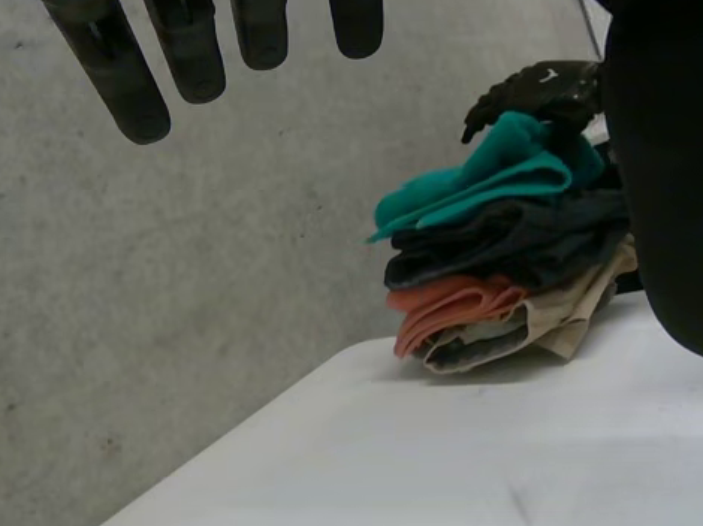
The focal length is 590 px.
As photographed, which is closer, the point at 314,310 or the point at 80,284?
the point at 80,284

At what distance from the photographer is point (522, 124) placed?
22.57 inches

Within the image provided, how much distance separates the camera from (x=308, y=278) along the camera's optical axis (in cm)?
100.6

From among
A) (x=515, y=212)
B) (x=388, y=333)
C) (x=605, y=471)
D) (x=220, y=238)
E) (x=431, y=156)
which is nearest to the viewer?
(x=605, y=471)

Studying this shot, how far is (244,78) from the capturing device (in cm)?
98.9

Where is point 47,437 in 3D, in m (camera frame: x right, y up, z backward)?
(-0.339, -0.194, -0.663)

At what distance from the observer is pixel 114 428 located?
2.355 ft

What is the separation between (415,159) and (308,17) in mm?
376

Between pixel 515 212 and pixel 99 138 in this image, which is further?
pixel 99 138

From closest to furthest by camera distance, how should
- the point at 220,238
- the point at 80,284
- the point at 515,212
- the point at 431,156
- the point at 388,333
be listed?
the point at 515,212, the point at 80,284, the point at 220,238, the point at 388,333, the point at 431,156

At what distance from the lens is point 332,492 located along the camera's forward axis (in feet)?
1.73

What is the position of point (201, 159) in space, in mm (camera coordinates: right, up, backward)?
(-225, 157, -892)

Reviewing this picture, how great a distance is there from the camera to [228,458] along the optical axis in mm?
720

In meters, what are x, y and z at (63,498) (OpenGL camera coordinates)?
(-0.320, -0.263, -0.662)

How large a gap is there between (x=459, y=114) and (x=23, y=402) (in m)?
1.20

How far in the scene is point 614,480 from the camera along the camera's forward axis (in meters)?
0.39

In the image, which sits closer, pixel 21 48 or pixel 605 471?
pixel 605 471

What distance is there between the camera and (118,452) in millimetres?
716

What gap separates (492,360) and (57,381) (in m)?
0.50

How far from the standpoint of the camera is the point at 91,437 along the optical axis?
69.7cm

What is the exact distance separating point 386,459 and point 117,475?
14.16 inches

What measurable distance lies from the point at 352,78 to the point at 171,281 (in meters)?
0.62

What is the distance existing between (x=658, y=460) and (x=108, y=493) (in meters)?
0.60
